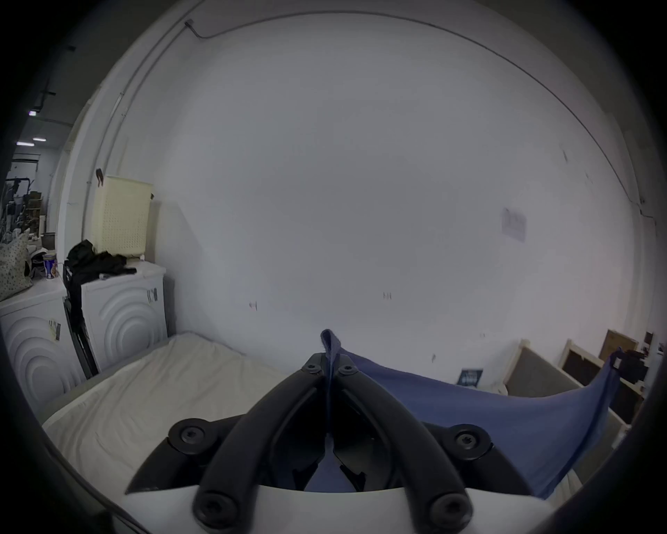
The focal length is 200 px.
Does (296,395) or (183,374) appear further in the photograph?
(183,374)

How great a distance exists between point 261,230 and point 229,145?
0.570 metres

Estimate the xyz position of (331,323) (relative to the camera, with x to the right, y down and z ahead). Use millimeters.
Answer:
(-11, 270, 930)

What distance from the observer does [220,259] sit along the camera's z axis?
3.167 ft

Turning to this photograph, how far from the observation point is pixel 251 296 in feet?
3.163

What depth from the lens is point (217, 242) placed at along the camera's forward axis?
0.958 m

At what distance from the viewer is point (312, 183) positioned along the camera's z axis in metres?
0.872

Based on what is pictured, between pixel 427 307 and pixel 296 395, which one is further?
pixel 427 307

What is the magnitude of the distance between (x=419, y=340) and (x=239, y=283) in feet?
3.188

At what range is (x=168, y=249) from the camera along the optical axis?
1009mm

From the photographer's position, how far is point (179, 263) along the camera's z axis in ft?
3.304

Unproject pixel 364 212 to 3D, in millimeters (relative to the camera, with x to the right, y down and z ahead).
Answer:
(137, -249, 864)

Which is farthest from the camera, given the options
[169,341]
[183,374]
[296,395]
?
[169,341]

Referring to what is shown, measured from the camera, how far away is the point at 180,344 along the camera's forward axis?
77.6cm

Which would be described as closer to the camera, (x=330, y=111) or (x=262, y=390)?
(x=262, y=390)

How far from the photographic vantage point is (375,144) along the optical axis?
0.818 meters

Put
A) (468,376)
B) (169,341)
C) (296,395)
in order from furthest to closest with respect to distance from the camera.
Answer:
(468,376)
(169,341)
(296,395)

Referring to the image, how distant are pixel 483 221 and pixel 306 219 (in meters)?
0.889

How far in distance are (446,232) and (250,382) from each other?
1123 millimetres

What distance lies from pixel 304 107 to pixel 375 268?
0.926 m

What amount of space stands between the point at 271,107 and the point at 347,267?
0.996m

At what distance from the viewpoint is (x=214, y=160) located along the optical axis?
0.909 metres

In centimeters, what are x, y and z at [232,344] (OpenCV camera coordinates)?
(-59.2, 44.4, 100.5)
